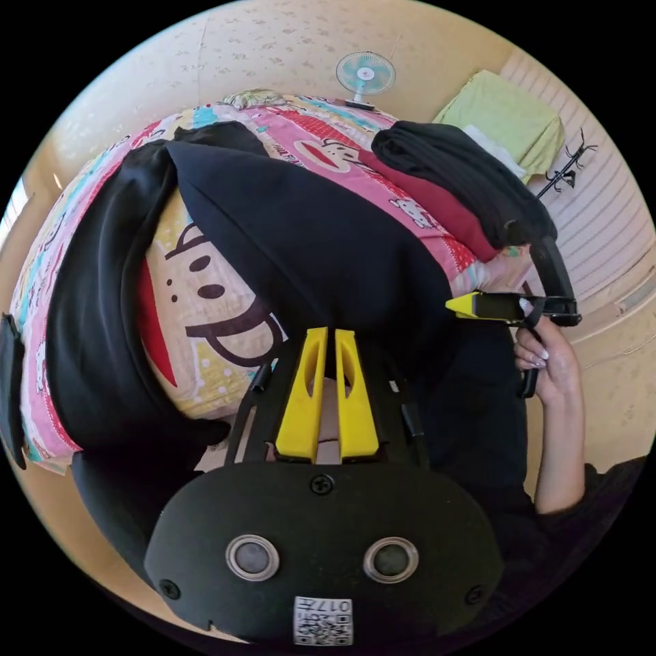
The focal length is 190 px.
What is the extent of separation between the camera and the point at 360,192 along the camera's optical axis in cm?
27.0

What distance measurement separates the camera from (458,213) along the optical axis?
27.3 cm

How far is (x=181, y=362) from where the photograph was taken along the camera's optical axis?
0.14 m

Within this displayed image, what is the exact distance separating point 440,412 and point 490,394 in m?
0.08

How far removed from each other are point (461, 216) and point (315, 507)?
0.43 meters

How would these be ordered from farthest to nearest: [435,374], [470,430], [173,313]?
[435,374] > [470,430] > [173,313]

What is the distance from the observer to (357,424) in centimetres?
7.0

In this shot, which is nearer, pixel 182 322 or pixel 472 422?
pixel 182 322

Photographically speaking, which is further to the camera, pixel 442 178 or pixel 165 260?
pixel 442 178

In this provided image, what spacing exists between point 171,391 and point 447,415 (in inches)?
14.03

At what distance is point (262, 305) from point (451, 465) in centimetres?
32.0

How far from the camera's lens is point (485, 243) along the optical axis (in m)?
0.27

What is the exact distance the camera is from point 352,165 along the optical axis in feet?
1.04

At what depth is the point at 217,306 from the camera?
16.1 centimetres

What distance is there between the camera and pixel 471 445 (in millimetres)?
201

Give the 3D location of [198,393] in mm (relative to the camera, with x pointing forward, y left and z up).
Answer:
(154, 128, -56)

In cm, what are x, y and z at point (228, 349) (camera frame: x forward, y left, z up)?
(16.2, 9.5, -1.2)

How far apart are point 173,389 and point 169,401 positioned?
15mm

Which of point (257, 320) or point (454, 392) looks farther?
point (454, 392)

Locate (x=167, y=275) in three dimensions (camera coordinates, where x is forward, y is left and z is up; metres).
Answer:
(0.155, 0.177, 0.066)

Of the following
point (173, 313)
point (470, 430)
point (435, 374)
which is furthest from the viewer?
point (435, 374)

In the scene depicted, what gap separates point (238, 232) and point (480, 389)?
0.38 m

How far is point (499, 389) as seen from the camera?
0.21 m
